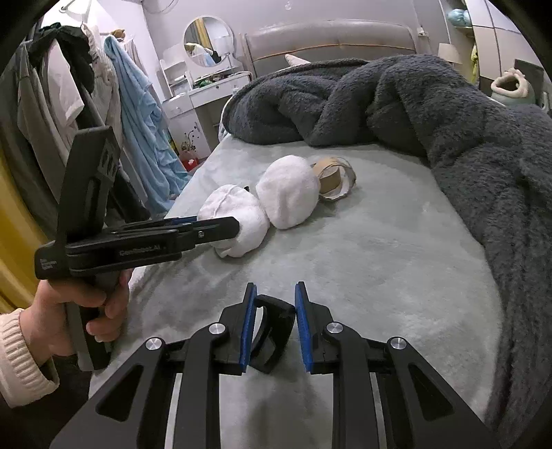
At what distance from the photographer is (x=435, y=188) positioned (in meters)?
0.20

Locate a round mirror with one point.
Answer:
(207,41)

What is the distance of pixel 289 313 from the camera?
10.6cm

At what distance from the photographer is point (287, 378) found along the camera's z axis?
10.6 cm

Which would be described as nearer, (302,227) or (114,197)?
(302,227)

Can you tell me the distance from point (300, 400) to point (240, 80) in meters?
1.72

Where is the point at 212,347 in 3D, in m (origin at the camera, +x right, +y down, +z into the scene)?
(-0.023, 0.042, 0.066)

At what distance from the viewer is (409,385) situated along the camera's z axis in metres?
0.04

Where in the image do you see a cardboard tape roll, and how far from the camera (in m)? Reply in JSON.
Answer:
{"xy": [333, 178], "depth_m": 0.229}

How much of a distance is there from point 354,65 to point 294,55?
4.168ft

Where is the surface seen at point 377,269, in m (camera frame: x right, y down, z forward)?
(0.078, 0.029, 0.148)

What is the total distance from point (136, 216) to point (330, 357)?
31.20 inches

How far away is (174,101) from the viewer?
131.0 cm

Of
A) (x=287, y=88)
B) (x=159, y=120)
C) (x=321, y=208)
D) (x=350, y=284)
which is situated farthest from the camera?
(x=159, y=120)

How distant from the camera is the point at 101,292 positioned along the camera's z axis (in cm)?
12.3

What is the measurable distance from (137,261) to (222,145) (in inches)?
20.02

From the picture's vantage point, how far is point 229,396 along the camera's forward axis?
0.334 feet

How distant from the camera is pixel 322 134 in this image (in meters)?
0.34

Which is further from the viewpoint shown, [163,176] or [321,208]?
[163,176]
